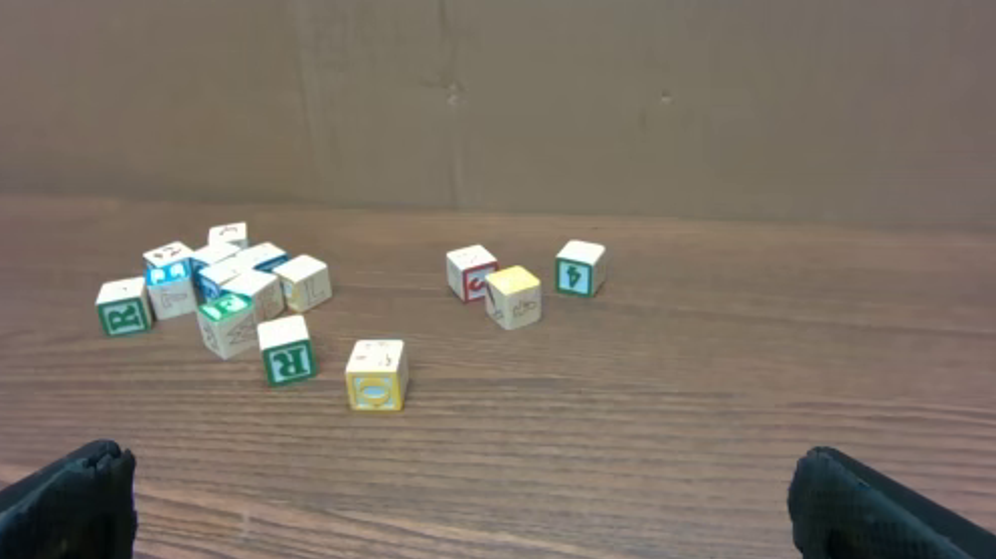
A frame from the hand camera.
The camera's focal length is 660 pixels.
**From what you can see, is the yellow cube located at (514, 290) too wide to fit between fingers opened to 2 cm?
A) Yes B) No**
A)

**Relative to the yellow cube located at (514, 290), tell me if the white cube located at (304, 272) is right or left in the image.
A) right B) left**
B)

